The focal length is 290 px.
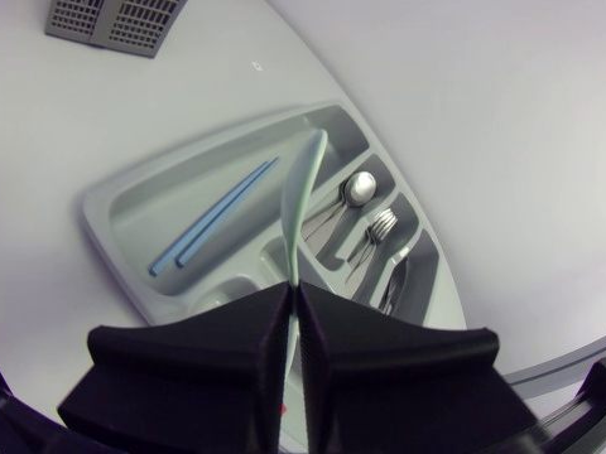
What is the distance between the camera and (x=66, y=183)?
150 millimetres

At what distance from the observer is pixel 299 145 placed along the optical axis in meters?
0.361

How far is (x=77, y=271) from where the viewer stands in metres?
0.139

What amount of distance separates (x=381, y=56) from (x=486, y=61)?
231 millimetres

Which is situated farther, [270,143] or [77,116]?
[270,143]

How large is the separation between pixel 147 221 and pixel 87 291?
0.069 meters

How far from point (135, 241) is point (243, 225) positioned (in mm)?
96

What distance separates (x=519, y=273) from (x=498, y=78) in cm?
45.4

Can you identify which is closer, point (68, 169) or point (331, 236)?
point (68, 169)

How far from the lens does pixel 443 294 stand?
1.661ft

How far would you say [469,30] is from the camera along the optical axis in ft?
1.321

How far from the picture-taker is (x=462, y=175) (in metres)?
0.551

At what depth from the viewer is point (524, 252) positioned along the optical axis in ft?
1.742

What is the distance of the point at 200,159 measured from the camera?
20.2 cm

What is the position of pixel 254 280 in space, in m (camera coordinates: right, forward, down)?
(-0.032, 0.185, 0.036)

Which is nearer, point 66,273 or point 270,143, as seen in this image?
point 66,273

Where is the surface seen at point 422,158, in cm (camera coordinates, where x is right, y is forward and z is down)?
(26.4, 58.3, -14.9)

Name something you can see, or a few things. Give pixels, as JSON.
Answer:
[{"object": "green spoon", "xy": [307, 191]}]
